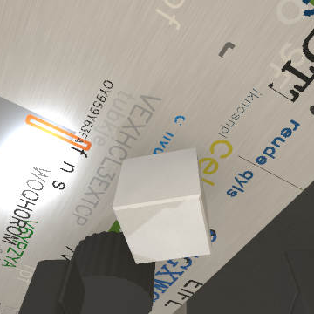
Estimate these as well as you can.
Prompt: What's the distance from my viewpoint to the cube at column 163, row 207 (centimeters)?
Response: 12.3 cm, roughly.

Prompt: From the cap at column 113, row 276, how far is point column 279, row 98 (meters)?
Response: 0.113 m

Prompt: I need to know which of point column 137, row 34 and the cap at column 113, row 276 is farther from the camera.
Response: That's the cap at column 113, row 276.

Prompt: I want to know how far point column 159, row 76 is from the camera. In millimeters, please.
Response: About 130 mm.

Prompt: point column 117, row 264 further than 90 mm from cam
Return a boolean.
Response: True

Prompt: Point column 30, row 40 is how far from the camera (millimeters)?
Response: About 125 mm.

